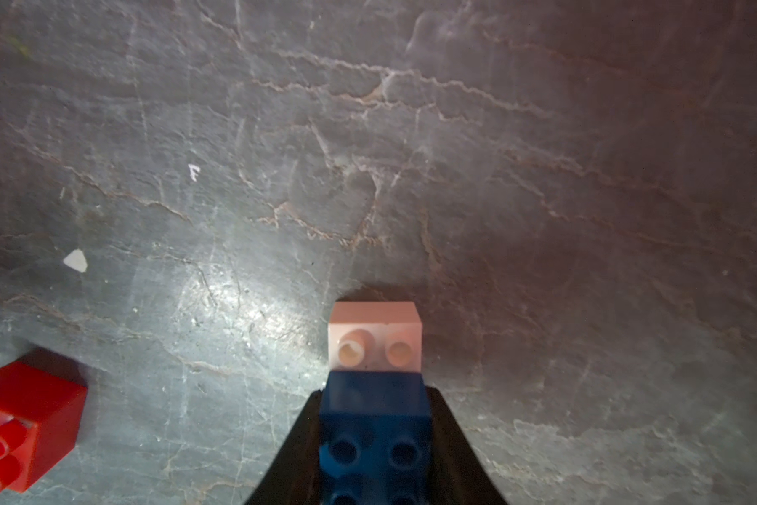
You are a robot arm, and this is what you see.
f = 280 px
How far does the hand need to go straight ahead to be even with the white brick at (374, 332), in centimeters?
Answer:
1.1 cm.
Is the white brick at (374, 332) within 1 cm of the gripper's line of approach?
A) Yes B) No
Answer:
B
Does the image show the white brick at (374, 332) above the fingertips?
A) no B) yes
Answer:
B
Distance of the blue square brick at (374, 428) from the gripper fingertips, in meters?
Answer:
0.017 m.
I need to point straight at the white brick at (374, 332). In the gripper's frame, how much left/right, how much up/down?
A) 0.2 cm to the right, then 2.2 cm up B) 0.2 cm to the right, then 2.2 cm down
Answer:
A
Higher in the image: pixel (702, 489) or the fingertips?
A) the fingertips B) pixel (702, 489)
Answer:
A
